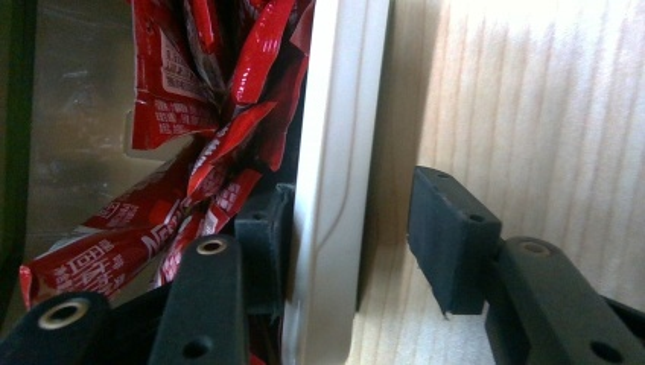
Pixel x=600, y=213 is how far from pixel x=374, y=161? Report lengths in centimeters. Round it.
Estimated: 8 centimeters.
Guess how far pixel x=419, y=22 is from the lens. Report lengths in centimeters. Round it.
13 centimeters from the camera.
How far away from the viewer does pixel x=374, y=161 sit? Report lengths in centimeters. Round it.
14 centimeters from the camera.
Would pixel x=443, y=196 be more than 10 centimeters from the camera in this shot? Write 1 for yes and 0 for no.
0
